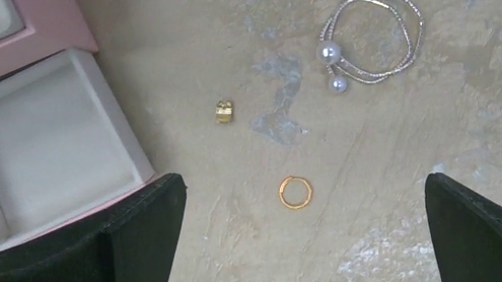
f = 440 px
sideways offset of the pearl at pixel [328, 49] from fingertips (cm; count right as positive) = +1.4
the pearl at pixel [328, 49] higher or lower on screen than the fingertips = higher
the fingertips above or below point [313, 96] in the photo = below
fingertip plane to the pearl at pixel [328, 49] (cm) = 13.5
